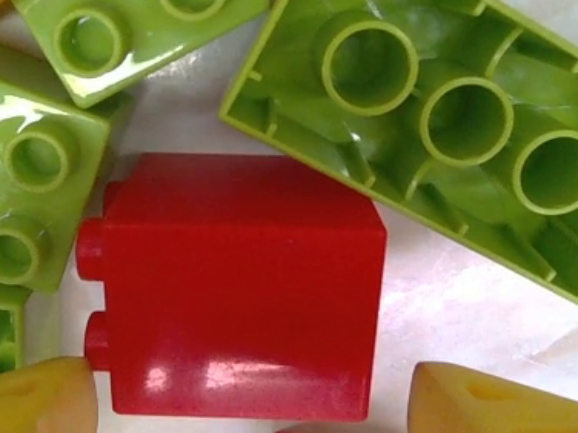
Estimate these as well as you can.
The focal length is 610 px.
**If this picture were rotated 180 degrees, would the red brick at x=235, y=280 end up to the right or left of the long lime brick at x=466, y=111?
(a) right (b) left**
(a)

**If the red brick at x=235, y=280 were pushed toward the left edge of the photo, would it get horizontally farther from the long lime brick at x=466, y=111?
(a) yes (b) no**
(a)

